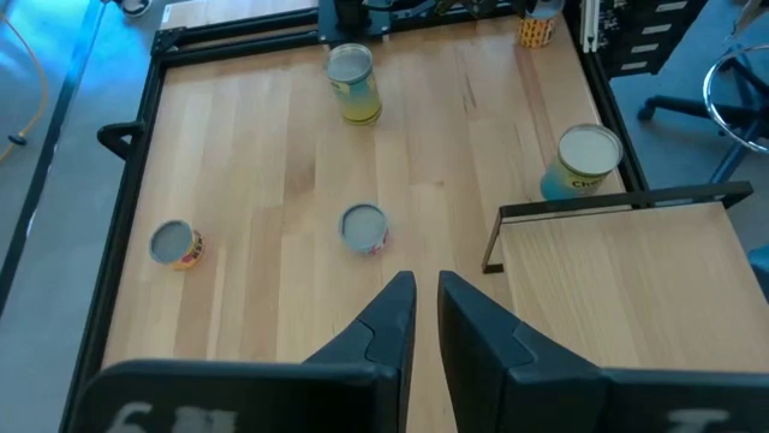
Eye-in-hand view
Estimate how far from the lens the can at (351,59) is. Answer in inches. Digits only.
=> 21.2
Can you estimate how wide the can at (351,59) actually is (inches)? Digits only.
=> 2.3
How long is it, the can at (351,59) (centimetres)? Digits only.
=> 11.7
